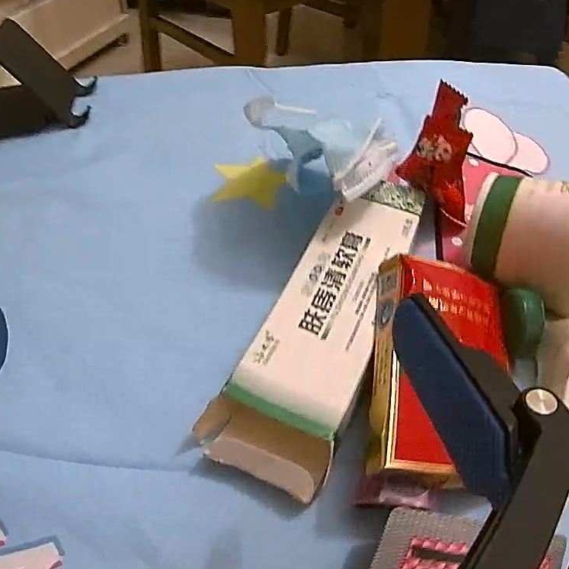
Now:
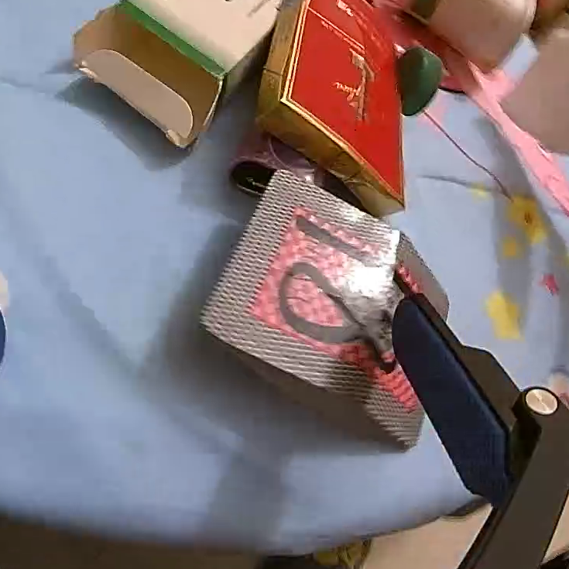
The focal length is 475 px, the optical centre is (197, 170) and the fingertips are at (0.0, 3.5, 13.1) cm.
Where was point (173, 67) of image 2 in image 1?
[287, 439]
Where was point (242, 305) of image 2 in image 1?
out of view
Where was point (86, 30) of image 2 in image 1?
[202, 419]
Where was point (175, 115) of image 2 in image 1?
[297, 481]
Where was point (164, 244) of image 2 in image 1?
out of view
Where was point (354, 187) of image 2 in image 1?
[468, 486]
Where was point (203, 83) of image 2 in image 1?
[317, 449]
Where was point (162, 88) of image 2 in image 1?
[281, 462]
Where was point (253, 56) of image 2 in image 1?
[359, 387]
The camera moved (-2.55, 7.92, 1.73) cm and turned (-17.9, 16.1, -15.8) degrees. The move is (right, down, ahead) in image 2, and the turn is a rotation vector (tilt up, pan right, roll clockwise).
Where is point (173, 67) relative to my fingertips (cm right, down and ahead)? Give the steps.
Same point in image 1: (287, 439)
Lens distortion: too large to triangulate
Depth: about 15.2 cm
Right of the camera = (x - centre x) * depth / focal length = (173 - 197) * 15.2 / 475 = -0.8 cm
Down from the camera = (y - centre y) * depth / focal length = (67 - 170) * 15.2 / 475 = -3.3 cm
Offset = (right, down, depth) - fingertips = (-0.8, -3.3, 15.2) - (0.0, 3.5, 13.1) = (-0.8, -6.8, 2.1) cm
Would the fingertips close on that exact spot? no
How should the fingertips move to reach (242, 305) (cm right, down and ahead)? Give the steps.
Same point in image 1: out of view, so can't triangulate
Depth: about 11.5 cm
Right of the camera = (x - centre x) * depth / focal length = (242 - 197) * 11.5 / 475 = 1.1 cm
Down from the camera = (y - centre y) * depth / focal length = (305 - 170) * 11.5 / 475 = 3.3 cm
Offset = (right, down, depth) - fingertips = (1.1, 3.3, 11.5) - (0.0, 3.5, 13.1) = (1.1, -0.2, -1.6) cm
Would the fingertips close on that exact spot? yes
